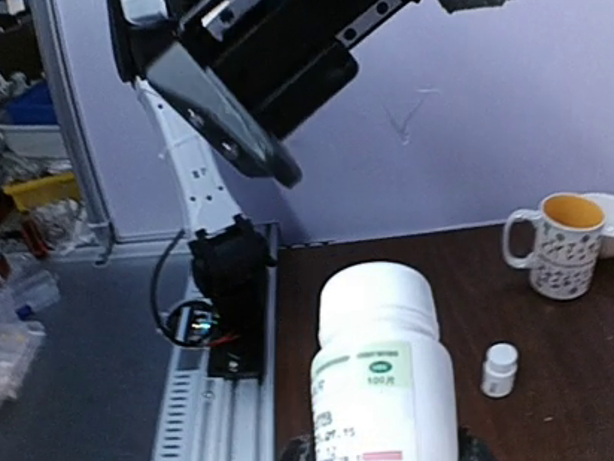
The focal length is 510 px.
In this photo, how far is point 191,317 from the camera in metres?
0.670

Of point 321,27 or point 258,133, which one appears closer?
point 258,133

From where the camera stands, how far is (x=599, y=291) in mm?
607

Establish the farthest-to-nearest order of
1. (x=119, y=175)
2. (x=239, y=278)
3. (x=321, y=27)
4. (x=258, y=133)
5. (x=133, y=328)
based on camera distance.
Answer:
(x=119, y=175)
(x=133, y=328)
(x=239, y=278)
(x=321, y=27)
(x=258, y=133)

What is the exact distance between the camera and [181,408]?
1.791 ft

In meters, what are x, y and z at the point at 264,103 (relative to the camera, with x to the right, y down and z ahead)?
(-0.019, -0.055, 0.217)

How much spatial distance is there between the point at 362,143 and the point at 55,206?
1.888 ft

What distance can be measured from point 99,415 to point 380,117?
56.0cm

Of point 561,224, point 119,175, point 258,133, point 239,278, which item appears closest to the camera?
point 258,133

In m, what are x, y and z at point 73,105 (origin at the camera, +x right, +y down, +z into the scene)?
(-0.359, -0.180, 0.701)

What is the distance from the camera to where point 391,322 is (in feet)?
0.311

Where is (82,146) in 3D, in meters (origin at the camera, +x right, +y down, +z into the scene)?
(-0.353, -0.122, 0.734)

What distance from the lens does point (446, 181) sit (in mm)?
794

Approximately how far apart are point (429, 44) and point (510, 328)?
16.02 inches

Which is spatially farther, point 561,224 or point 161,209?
point 161,209

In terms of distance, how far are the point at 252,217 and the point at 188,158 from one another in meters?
0.289

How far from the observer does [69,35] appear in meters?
0.646

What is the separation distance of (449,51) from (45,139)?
75.4cm

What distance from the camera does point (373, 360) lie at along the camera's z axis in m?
0.089

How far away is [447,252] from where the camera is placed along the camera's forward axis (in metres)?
0.727

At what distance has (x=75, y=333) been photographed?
65.6 centimetres

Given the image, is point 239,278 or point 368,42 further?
point 368,42

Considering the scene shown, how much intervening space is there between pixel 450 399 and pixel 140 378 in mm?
568
